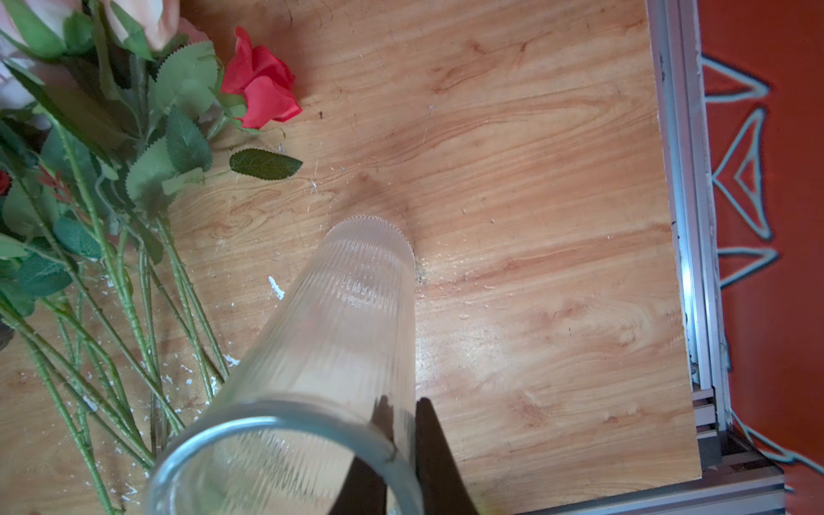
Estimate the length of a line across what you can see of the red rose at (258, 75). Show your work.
Actual span ≈ 4.4 cm
Opposite edges: (229, 93), (282, 61)
Span in the image = √((282 − 229)² + (93 − 61)²) = 62 px
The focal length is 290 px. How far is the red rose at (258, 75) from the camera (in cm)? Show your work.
Distance = focal length × actual span / span in the image = 290 × 4.4 / 62 = 20.6 cm
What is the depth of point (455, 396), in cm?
30.0
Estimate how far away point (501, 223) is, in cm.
26.9
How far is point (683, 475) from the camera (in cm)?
30.2
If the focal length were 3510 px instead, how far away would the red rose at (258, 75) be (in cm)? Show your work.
Distance = focal length × actual span / span in the image = 3510 × 4.4 / 62 = 249.1 cm
